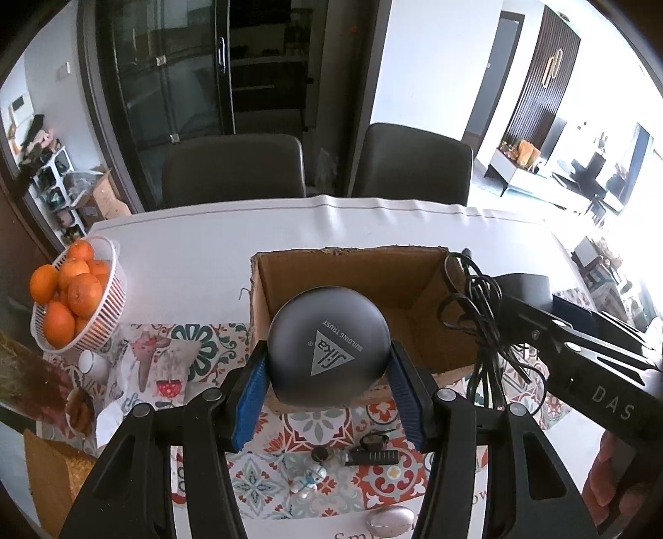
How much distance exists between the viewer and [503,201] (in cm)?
205.0

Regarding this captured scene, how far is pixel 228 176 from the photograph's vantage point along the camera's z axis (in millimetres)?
529

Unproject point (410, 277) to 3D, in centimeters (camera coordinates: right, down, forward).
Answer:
(10.9, -0.6, 32.7)

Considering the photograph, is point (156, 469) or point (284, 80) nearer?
point (156, 469)

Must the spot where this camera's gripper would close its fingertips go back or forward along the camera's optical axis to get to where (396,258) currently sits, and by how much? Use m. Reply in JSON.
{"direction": "forward", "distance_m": 0.159}

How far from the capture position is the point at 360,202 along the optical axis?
559 mm

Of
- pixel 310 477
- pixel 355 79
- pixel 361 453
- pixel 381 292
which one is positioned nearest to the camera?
pixel 310 477

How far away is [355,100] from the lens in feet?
3.673

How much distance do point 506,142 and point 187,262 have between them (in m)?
2.940

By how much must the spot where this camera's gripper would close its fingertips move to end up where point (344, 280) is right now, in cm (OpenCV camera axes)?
(1.9, -3.6, 17.9)

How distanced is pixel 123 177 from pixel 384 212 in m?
1.633

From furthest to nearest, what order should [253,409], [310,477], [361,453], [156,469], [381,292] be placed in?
1. [381,292]
2. [361,453]
3. [310,477]
4. [253,409]
5. [156,469]

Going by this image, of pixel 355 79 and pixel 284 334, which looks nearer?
pixel 284 334

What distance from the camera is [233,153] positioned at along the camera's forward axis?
0.505 m

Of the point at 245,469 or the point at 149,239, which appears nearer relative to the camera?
the point at 245,469

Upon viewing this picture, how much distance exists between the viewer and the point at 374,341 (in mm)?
103

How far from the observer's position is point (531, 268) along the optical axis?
0.508 metres

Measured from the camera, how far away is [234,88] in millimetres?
2182

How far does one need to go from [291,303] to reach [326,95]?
59.45 inches

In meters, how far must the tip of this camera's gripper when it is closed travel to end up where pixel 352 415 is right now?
0.234

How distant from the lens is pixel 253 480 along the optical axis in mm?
246

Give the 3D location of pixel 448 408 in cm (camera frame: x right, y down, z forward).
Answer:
(3.8, 4.0, 6.7)

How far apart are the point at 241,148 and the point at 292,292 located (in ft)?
1.313

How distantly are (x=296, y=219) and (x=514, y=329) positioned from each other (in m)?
0.461

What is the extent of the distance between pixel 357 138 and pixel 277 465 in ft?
4.649

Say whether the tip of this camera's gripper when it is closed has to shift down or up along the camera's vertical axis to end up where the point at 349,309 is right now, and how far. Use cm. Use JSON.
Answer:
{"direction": "up", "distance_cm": 2.4}

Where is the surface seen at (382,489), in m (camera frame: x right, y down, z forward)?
(0.071, 0.275, 0.250)
